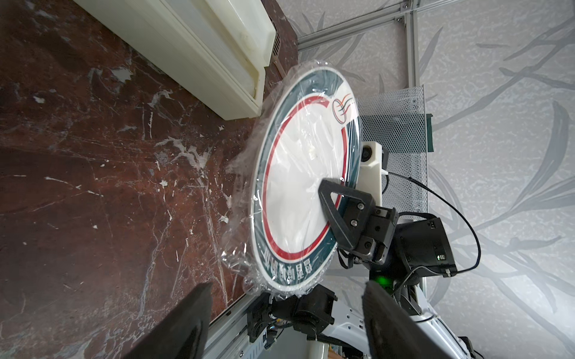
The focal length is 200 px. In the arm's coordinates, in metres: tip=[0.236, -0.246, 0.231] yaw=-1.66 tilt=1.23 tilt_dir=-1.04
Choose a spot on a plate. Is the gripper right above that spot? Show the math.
Plate: at (296, 187)
Going straight down, the gripper lands at: (65, 250)
Error right in the picture ≈ 0.072 m
Error up in the picture ≈ 0.053 m
Picture right, in the arm's axes = (cos(yaw), sin(yaw)) = (cos(-1.66), sin(-1.66)) = (-0.089, -0.996)
Picture up, in the arm's axes = (-sin(yaw), cos(yaw)) = (0.996, -0.089)
Move = error right · picture right + error up · picture up = 0.072 · (-0.089, -0.996) + 0.053 · (0.996, -0.089) = (0.046, -0.076) m
Target = tip + move = (0.236, -0.246) + (0.046, -0.076) = (0.282, -0.322) m
Distance to move = √(0.046² + (-0.076)²) = 0.089 m
Lined up (within 0.02 m)? 0.089 ≥ 0.02, so no
